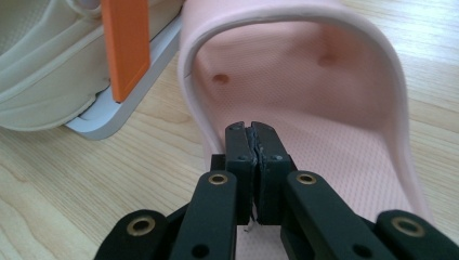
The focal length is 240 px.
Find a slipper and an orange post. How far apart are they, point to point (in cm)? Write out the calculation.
Slipper: at (289, 64), depth ~ 16.6 cm
Orange post: at (125, 13), depth ~ 14.4 cm
Gap across the image ~ 11.0 cm
Depth gap = 16.6 - 14.4 = 2.2 cm
Distance = sqrt(gap across the image**2 + depth gap**2) = sqrt(11.0**2 + 2.2**2) = 11.2 cm
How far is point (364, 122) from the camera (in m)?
0.125
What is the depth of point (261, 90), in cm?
16.6
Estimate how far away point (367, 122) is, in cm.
12.4
